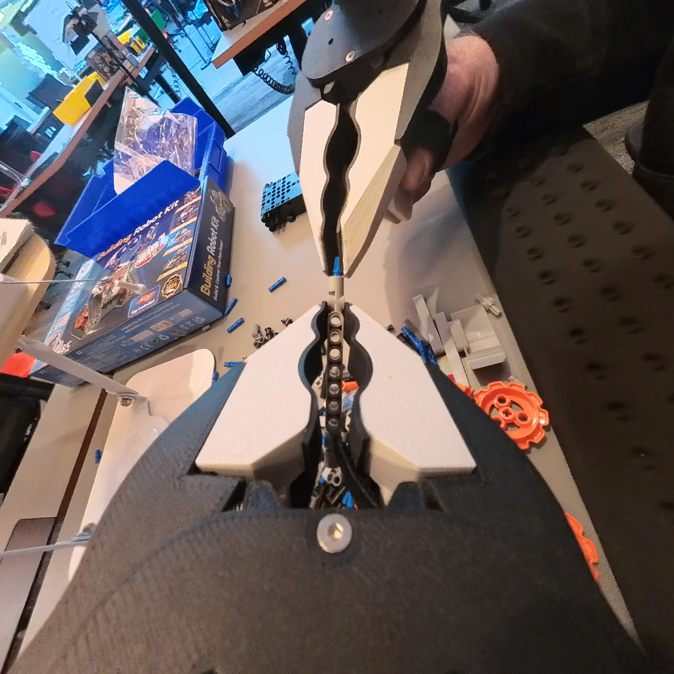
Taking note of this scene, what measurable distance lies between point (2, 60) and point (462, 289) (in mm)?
7710

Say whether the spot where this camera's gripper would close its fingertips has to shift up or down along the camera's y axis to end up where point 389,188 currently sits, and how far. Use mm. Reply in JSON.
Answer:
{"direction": "up", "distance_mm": 58}

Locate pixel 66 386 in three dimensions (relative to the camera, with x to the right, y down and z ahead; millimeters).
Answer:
(-422, 77, 441)

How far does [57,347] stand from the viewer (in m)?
0.400

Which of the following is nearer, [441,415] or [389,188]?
[441,415]

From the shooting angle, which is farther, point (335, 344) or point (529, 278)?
point (529, 278)

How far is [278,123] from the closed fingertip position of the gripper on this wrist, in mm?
550

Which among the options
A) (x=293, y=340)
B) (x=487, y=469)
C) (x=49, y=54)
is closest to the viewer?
(x=487, y=469)

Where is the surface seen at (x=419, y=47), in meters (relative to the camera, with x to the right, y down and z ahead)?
(0.038, -0.134, 0.131)

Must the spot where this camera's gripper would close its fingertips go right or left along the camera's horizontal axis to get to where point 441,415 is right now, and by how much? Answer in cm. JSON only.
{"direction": "right", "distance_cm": 2.8}

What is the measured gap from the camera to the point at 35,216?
7.361ft

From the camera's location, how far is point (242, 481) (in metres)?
0.061

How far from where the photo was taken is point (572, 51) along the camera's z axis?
7.44 inches

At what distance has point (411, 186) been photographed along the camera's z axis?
16.1cm

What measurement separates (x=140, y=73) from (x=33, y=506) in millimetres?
3456

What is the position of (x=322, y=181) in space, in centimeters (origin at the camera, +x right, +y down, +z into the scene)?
(-0.8, -8.3, 15.2)

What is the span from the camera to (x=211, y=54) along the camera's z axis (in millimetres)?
4281

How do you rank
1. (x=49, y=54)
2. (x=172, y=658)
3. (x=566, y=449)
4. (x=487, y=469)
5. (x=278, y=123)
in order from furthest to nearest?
(x=49, y=54) → (x=278, y=123) → (x=566, y=449) → (x=487, y=469) → (x=172, y=658)

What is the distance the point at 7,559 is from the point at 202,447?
52.3 cm

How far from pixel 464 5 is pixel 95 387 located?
2.818 meters

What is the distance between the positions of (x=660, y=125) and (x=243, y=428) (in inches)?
11.66

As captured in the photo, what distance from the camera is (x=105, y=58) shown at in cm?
215.8

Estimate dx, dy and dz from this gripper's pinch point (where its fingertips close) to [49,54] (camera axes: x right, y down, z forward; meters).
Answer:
(-4.937, -4.831, 4.701)

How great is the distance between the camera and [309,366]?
3.93 inches

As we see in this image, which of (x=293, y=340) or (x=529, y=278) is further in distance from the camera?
(x=529, y=278)

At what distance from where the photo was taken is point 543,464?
0.161 metres

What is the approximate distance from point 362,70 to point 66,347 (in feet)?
1.554
